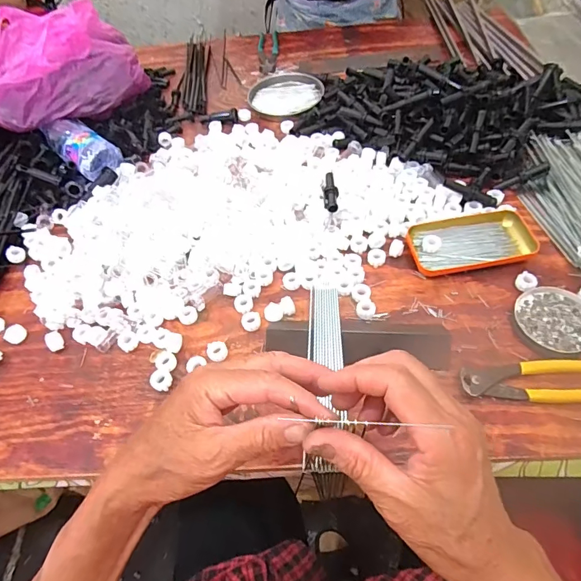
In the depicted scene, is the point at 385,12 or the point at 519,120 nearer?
the point at 519,120

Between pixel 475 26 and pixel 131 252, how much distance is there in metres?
0.782

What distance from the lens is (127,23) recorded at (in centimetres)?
165.1

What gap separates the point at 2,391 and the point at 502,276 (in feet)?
1.951

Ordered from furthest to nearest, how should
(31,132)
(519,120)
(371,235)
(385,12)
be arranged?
(385,12) → (31,132) → (519,120) → (371,235)

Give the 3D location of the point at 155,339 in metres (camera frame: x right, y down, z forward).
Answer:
(-0.156, 0.057, 0.495)

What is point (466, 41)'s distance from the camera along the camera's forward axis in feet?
2.651

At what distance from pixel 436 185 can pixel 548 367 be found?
0.279 metres

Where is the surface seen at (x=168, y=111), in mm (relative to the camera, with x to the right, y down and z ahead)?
(-220, -323, 770)

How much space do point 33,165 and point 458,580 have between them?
2.461 ft

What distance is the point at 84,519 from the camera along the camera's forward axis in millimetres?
257

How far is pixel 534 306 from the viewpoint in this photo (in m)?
0.473

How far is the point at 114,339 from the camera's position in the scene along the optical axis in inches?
19.55

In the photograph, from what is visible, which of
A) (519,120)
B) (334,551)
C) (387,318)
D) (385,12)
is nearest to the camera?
(387,318)

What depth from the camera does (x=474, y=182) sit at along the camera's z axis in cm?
58.3

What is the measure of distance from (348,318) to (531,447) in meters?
0.217

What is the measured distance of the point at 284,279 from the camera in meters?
0.527

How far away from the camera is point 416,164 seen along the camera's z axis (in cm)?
61.9

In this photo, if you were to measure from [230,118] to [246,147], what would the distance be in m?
0.088

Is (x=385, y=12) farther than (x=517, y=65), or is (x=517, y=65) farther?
(x=385, y=12)

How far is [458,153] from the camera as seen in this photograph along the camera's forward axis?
1.997 feet

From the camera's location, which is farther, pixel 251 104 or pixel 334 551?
pixel 334 551

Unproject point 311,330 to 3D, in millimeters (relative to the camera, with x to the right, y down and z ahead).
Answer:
(22, 43, 456)
